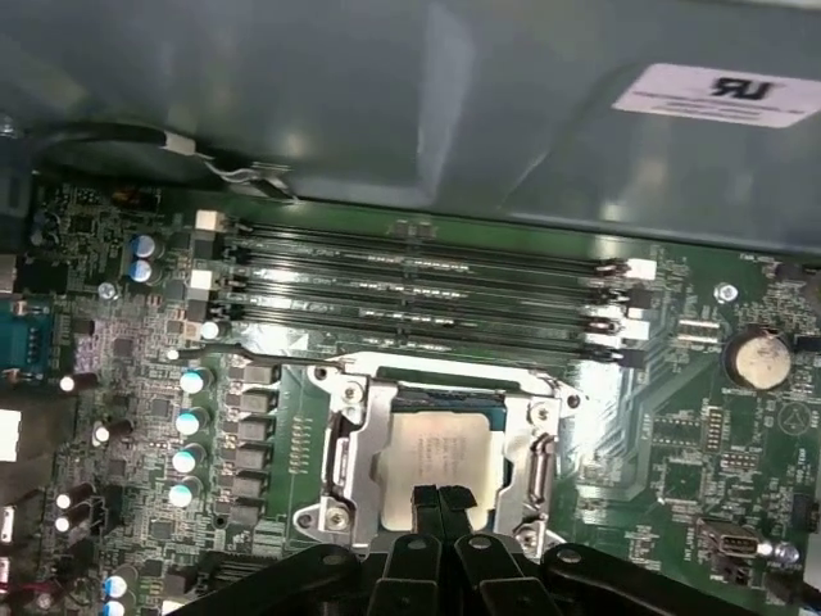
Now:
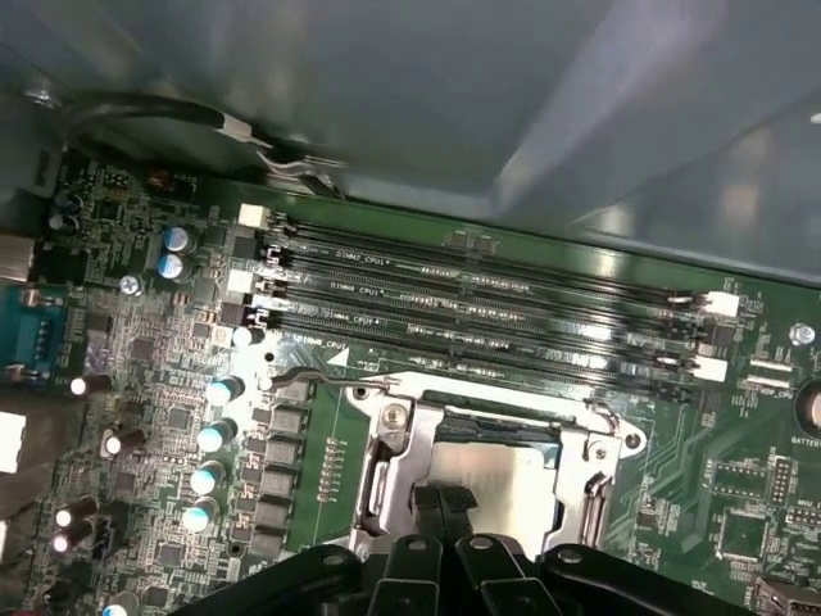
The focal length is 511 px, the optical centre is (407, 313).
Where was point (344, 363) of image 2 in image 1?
[304, 348]
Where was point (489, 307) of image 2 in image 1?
[432, 287]
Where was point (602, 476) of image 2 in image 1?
[546, 435]
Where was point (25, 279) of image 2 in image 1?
[10, 291]
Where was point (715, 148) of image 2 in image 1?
[562, 133]
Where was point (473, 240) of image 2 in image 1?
[414, 227]
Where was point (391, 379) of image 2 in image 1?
[347, 359]
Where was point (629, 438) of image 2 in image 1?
[570, 399]
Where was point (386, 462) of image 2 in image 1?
[347, 437]
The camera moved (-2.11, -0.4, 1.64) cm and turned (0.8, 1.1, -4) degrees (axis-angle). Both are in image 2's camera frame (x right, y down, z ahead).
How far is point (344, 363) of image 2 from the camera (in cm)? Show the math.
Same point in image 1: (304, 348)
Lens distortion: small
Without the rotation = (304, 348) rotated by (-0.8, -1.1, 4) degrees = (291, 348)
Disparity in x = 291 - 344 = -53 px
Pixels from centre = 291 - 407 = -116 px
Depth = (focal length * move right - pixels from centre * move ahead) / disparity = (511 * (-2.11) - (-116) * 1.64) / (-53) = (-1078.21 - (-190.24)) / (-53) = -887.97 / (-53) = 16.8 cm
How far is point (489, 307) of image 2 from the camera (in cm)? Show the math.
Same point in image 1: (432, 287)
Lens distortion: small
Without the rotation = (432, 287) rotated by (-0.8, -1.1, 4) degrees = (424, 296)
Disparity in x = 424 - 489 = -65 px
Pixels from centre = 424 - 407 = 17 px
Depth = (focal length * move right - pixels from centre * move ahead) / disparity = (511 * (-2.11) - 17 * 1.64) / (-65) = (-1078.21 - 27.88) / (-65) = -1106.09 / (-65) = 17.0 cm
